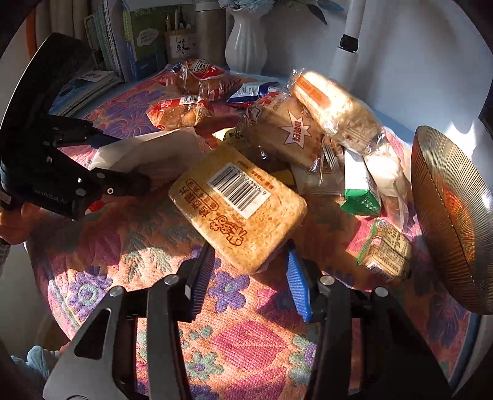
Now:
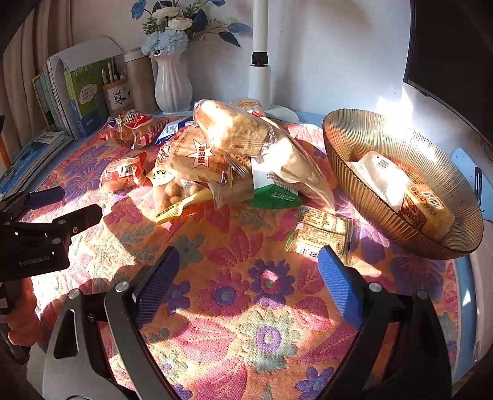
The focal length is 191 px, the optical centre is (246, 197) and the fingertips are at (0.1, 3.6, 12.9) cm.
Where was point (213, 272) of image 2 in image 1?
[280, 271]
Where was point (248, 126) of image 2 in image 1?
[364, 119]
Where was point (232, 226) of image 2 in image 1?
[307, 222]
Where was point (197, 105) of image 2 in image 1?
[294, 73]
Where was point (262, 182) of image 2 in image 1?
[355, 183]
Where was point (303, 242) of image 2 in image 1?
[377, 260]
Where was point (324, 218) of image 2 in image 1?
[397, 239]
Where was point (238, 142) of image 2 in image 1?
[351, 133]
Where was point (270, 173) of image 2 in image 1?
[367, 176]
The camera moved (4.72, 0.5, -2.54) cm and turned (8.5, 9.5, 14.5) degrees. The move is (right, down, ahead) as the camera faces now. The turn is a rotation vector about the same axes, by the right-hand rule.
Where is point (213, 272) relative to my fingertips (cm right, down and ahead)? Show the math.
Same point in image 1: (280, 271)
Lens distortion: too large to triangulate
Depth by eye ≈ 15.4 cm
Right of the camera ≈ -2.9 cm
Down from the camera ≈ 6.5 cm
Offset = (right, down, depth) − fingertips = (-2.9, 6.5, 15.4) − (0.1, 3.6, 12.9) = (-3.0, 2.9, 2.5) cm
Between the fingers? no
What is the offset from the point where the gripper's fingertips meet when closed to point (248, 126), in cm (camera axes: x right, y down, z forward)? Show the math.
Same point in image 1: (364, 119)
Lens distortion: too large to triangulate
Depth by eye ≈ 15.0 cm
Right of the camera ≈ 0.1 cm
Down from the camera ≈ -5.8 cm
Offset = (right, down, depth) − fingertips = (0.1, -5.8, 15.0) − (0.1, 3.6, 12.9) = (0.0, -9.4, 2.1) cm
Between the fingers? no
